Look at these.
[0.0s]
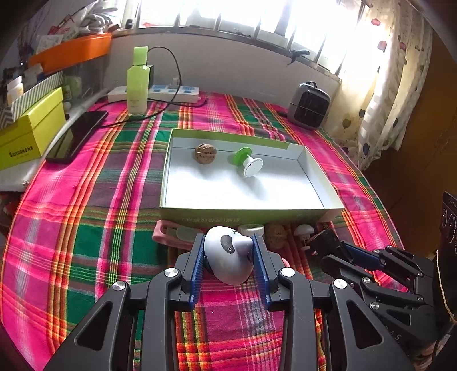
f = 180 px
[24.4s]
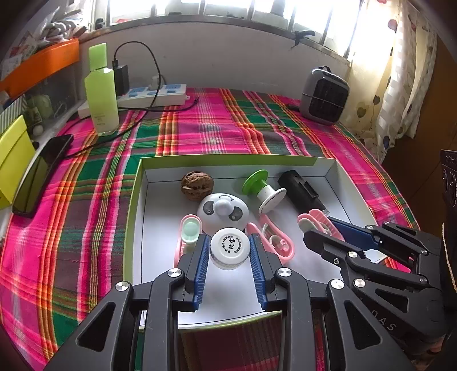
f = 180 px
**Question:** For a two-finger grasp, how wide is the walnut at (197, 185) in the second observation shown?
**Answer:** I'd estimate 2.9 centimetres.

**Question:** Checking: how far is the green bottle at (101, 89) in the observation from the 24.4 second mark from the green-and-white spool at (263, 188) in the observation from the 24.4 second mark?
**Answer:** Estimated: 26.2 centimetres.

